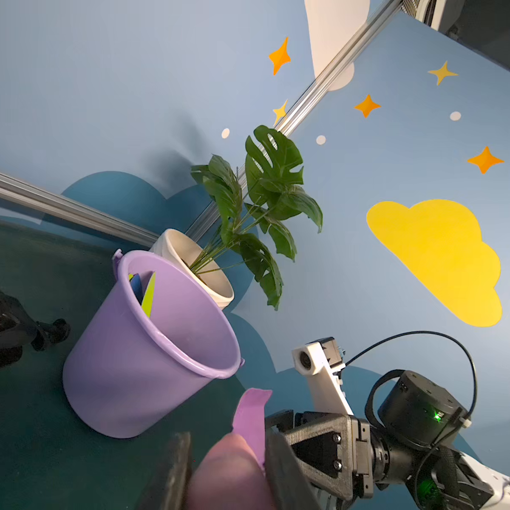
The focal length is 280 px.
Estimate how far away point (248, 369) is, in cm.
82.4
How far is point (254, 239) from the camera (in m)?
0.62
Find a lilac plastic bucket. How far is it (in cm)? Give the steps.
Position in the image: (138, 364)
Opposite edges: (107, 296), (176, 406)
Size in the image = sqrt((176 - 107)^2 + (406 - 296)^2) = 130 px
Actual size ≈ 15.5 cm
Distance = focal length * actual size / size in the image = 280 * 15.5 / 130 = 33.4 cm
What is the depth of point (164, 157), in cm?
65.1
